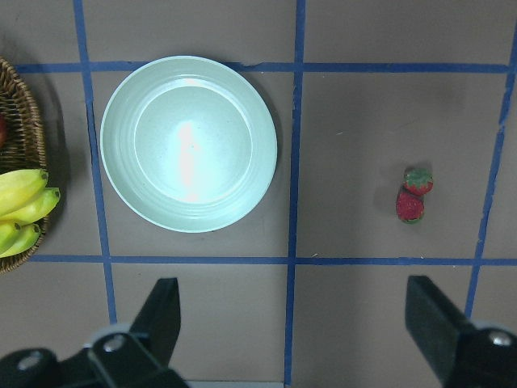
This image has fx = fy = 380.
Q1. If the gripper wants to line up with the plate @ 189,135, which way should it move laterally?
A1. left

Q2. In terms of the image's left and right, which way does the strawberry @ 417,178 go to reach the plate @ 189,135?
A2. left

